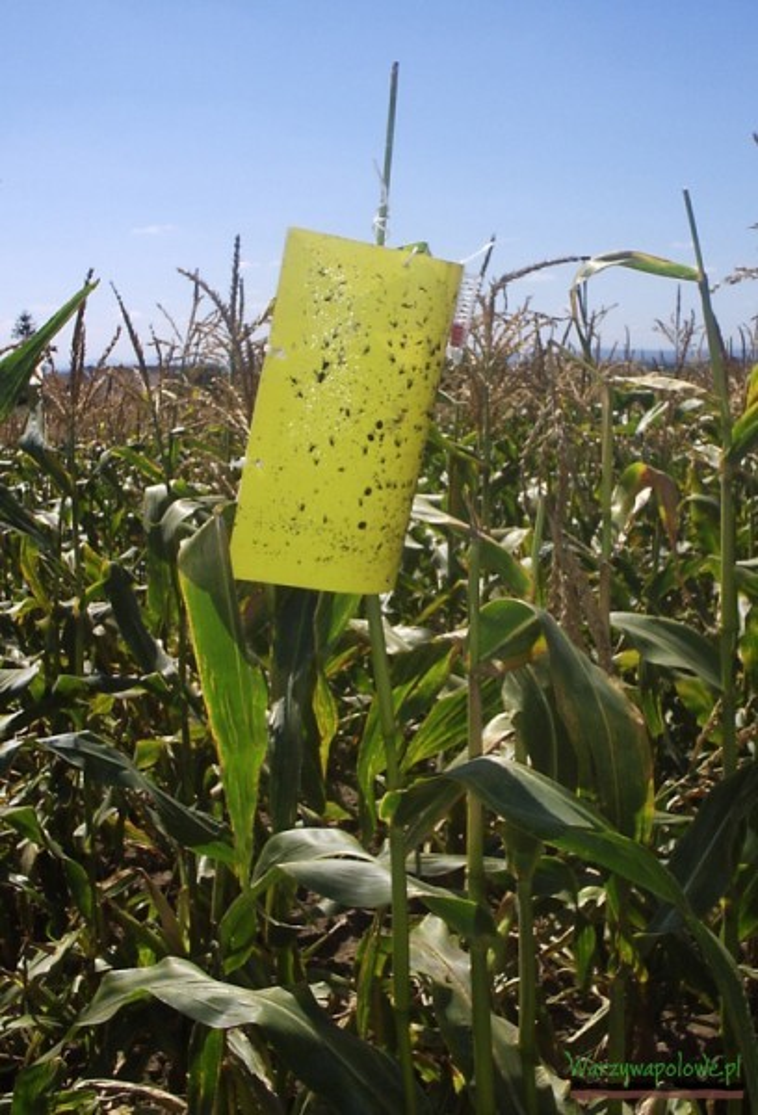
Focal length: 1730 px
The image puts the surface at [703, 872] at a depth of 1.406 metres.
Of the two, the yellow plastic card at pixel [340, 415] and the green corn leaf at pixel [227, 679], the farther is the green corn leaf.
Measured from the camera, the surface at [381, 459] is 1.175 metres away.
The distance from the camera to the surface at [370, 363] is 1.158 metres.
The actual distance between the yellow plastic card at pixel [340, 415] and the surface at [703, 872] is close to 0.516 metres.
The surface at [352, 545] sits 1.183 metres from the camera.
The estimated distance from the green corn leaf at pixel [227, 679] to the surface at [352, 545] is 0.241 metres.
